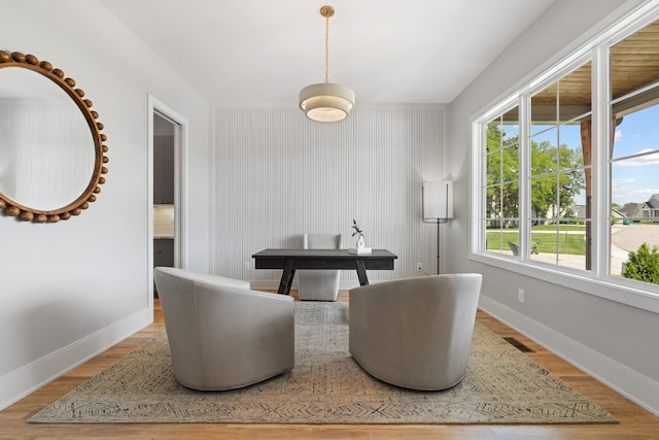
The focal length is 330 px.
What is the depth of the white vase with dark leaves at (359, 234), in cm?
322.4
